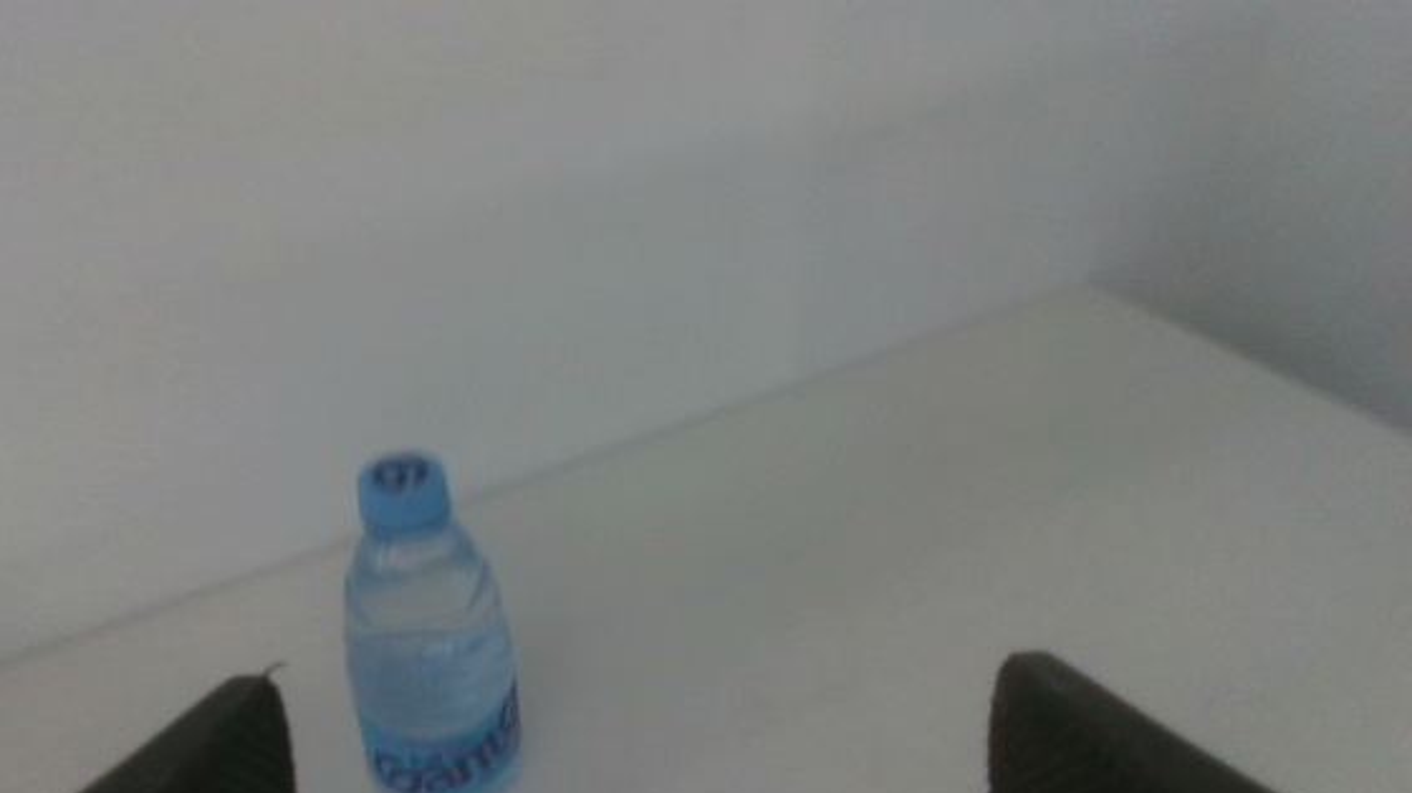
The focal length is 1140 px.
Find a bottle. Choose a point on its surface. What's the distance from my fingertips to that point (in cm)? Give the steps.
Where the fingertips would meet: pixel (651, 735), depth ≈ 11.9 cm
Bottle: pixel (428, 630), depth ≈ 40.6 cm
Forward = object depth - fingertip depth = 40.6 - 11.9 = 28.7 cm
Right of the fingertips ≈ -7.0 cm
Down from the fingertips ≈ 3.2 cm
Total distance = √(forward² + right² + down²) = √(28.7² + (-7.0)² + 3.2²) = 29.7 cm
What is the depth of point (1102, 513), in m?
0.614
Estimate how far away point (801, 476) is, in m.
0.652
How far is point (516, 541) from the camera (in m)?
0.617
